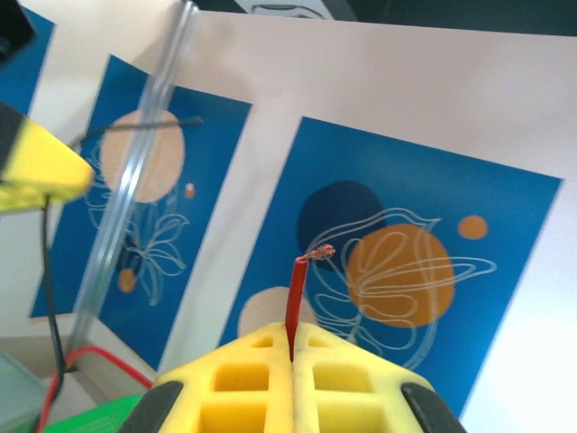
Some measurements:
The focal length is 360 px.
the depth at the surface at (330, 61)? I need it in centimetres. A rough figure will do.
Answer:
It's about 65 cm away.
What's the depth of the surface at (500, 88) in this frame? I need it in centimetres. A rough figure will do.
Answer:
Maybe 50 cm.
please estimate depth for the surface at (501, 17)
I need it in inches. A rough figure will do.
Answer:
Estimated at 101 in.
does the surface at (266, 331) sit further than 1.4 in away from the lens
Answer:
yes
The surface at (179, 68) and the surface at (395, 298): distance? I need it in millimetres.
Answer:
710 mm
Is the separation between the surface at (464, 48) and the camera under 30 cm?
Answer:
no
